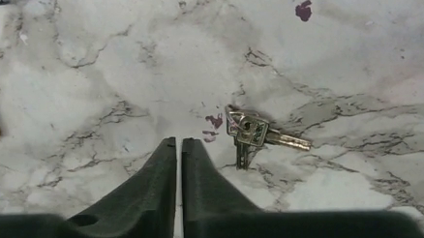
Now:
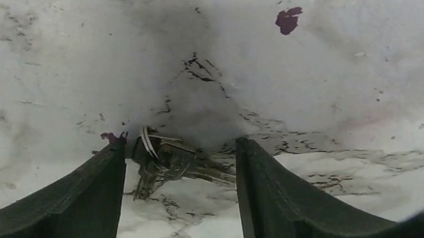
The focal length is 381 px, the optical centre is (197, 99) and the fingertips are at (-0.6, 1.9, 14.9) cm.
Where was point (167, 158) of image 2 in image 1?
[251, 130]
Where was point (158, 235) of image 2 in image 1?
[264, 203]
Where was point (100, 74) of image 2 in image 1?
[196, 73]
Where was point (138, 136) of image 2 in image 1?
[226, 116]
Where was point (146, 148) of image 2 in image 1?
[232, 124]
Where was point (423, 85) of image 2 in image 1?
out of view
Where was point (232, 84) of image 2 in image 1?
[281, 65]
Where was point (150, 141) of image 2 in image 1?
[236, 118]
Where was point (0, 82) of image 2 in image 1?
[144, 89]
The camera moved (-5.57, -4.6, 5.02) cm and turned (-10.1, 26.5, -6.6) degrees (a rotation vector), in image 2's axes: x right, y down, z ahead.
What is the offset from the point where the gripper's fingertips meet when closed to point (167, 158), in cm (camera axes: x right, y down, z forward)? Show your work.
Same point in image 1: (251, 130)
Lens distortion: small
Without the rotation = (251, 130) rotated by (10.1, -26.5, 6.6) degrees = (70, 57)
Disparity in y = 57 - 158 = -101 px
Pixels from centre = 57 - 99 = -42 px
Depth = (focal length * move down - pixels from centre * move ahead) / disparity = (381 * (-4.6) - (-42) * 5.02) / (-101) = (-1752.6 - (-210.84)) / (-101) = -1541.76 / (-101) = 15.3 cm
Right of the camera = (x - centre x) * depth / focal length = (167 - 197) * 15.3 / 381 = -1.2 cm
Down from the camera = (y - centre y) * depth / focal length = (158 - 99) * 15.3 / 381 = 2.4 cm
Offset = (right, down, depth) - fingertips = (-1.2, 2.4, 15.3) - (-0.6, 1.9, 14.9) = (-0.6, 0.5, 0.4) cm
Between the fingers? yes
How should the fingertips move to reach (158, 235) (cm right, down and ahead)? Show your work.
Same point in image 1: (264, 203)
Lens distortion: small
Without the rotation = (264, 203) rotated by (10.1, -26.5, 6.6) degrees = (76, 131)
Disparity in y = 131 - 235 = -104 px
Pixels from centre = 131 - 99 = 32 px
Depth = (focal length * move down - pixels from centre * move ahead) / disparity = (381 * (-4.6) - 32 * 5.02) / (-104) = (-1752.6 - 160.64) / (-104) = -1913.24 / (-104) = 18.4 cm
Right of the camera = (x - centre x) * depth / focal length = (158 - 197) * 18.4 / 381 = -1.9 cm
Down from the camera = (y - centre y) * depth / focal length = (235 - 99) * 18.4 / 381 = 6.6 cm
Offset = (right, down, depth) - fingertips = (-1.9, 6.6, 18.4) - (-0.6, 1.9, 14.9) = (-1.3, 4.7, 3.5) cm
Between the fingers? no
